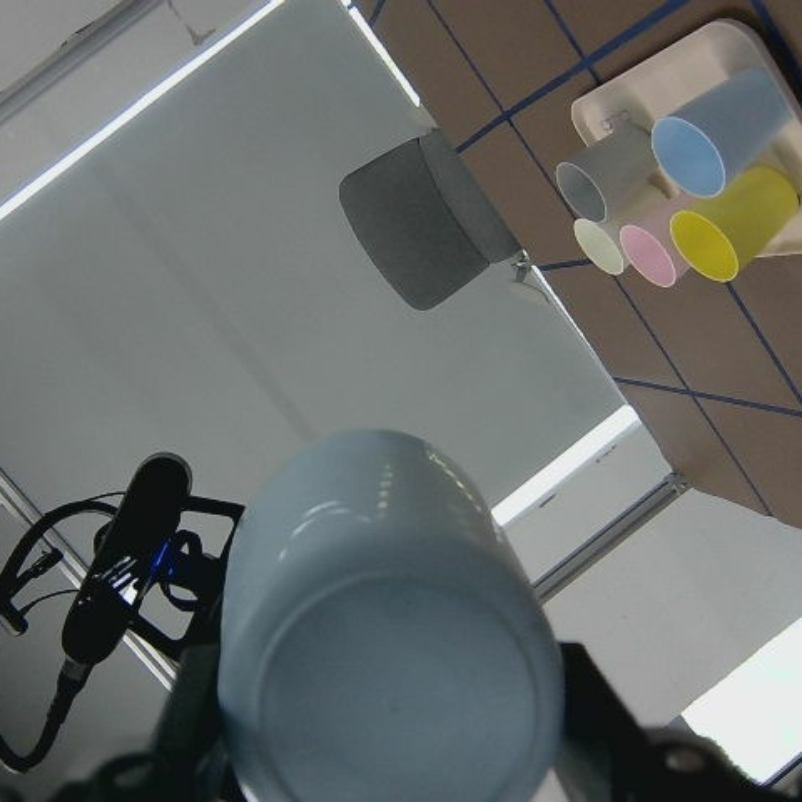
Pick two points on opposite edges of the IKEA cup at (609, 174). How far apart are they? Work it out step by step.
Real span ≈ 7.2 cm
Opposite edges: (592, 144), (627, 203)
Span in the image = √((627 − 592)² + (203 − 144)²) = 69 px
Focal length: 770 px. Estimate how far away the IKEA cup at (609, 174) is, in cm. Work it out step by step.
Depth = focal length × real span / span in the image = 770 × 7.2 / 69 = 80.3 cm
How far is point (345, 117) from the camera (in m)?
2.13
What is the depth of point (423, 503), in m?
0.14
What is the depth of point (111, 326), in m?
2.14
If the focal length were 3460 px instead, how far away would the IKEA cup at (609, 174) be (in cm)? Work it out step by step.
Depth = focal length × real span / span in the image = 3460 × 7.2 / 69 = 361.0 cm
